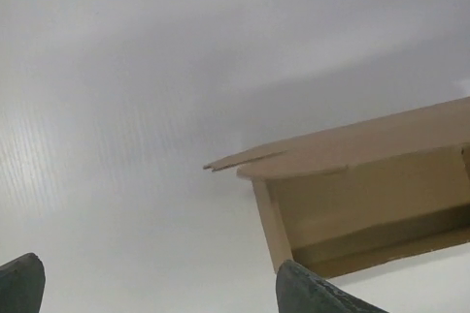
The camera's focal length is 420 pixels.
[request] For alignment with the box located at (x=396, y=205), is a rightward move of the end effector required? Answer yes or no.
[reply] yes
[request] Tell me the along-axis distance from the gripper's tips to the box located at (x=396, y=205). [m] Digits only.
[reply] 0.14
